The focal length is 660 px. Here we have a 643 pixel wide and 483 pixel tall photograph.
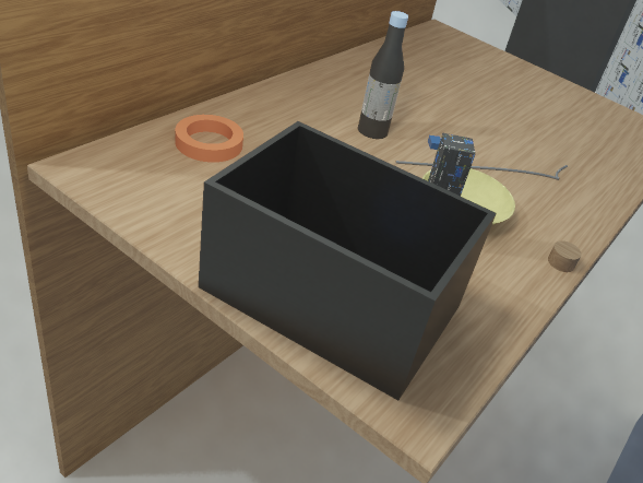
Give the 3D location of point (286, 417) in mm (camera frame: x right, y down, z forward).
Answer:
(-93, 470, 1784)

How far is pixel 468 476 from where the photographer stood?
1.722 metres

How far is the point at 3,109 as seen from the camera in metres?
0.974

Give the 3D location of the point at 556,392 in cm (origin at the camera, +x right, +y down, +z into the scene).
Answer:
(71.8, 46.4, 198.6)

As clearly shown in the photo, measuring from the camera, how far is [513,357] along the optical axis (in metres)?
0.870

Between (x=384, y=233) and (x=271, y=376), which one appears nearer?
(x=384, y=233)

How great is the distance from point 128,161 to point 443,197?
521mm

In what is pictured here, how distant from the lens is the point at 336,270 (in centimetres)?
73.4

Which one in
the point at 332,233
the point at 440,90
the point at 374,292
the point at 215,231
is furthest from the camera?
the point at 440,90

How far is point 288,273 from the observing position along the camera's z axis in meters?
0.778

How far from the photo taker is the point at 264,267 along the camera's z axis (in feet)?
2.605

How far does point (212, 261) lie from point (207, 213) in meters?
0.072

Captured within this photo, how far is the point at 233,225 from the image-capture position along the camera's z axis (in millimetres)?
787

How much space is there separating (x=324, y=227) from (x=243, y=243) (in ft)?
0.689

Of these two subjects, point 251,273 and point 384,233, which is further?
point 384,233

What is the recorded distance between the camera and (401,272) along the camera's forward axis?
942 millimetres

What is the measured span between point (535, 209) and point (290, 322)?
0.557 meters

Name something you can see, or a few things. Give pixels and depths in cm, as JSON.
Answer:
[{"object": "bottle", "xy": [384, 81], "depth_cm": 117.4}, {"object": "cylinder", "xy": [564, 256], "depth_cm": 101.3}]
